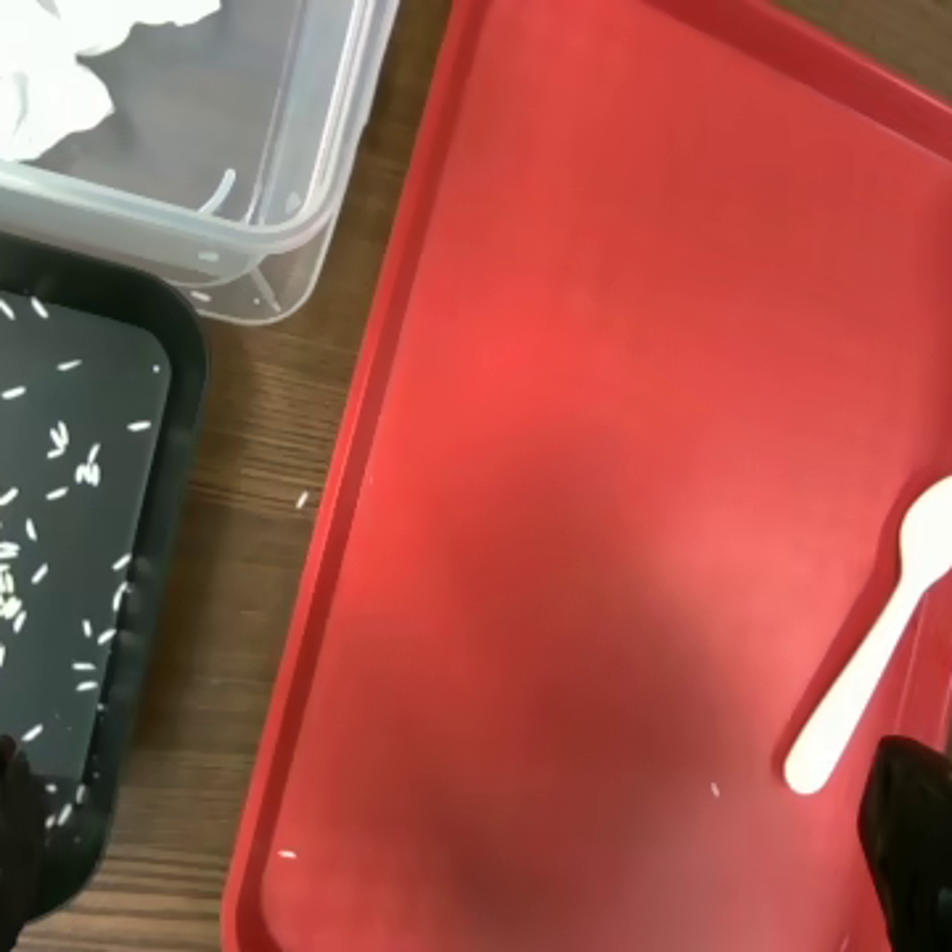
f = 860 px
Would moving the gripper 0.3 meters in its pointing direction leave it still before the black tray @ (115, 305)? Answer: No.
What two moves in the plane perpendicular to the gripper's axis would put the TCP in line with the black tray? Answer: 0.104 meters to the left / 0.004 meters up.
